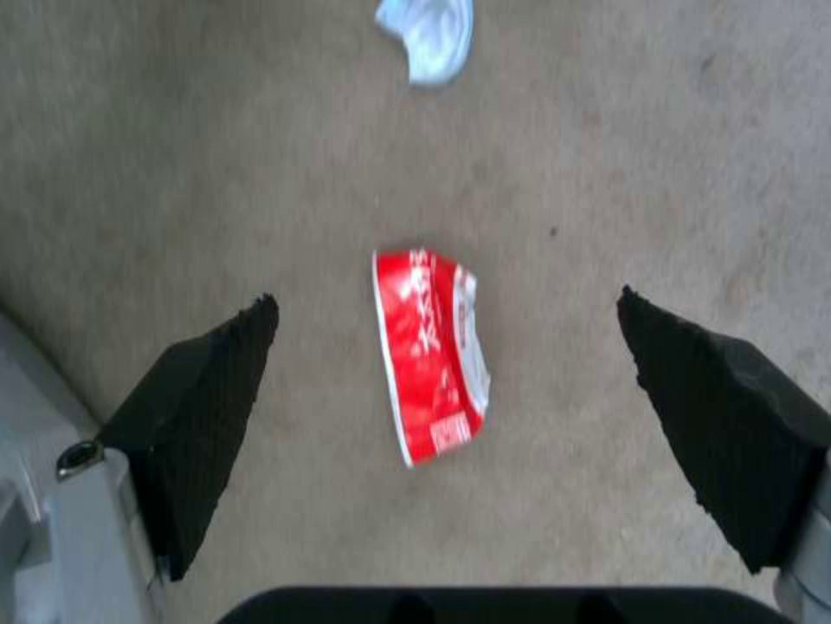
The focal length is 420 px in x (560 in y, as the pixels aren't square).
Does the flattened red-and-white carton at (430, 354) surpass 5 cm in width?
A) Yes
B) No
Answer: A
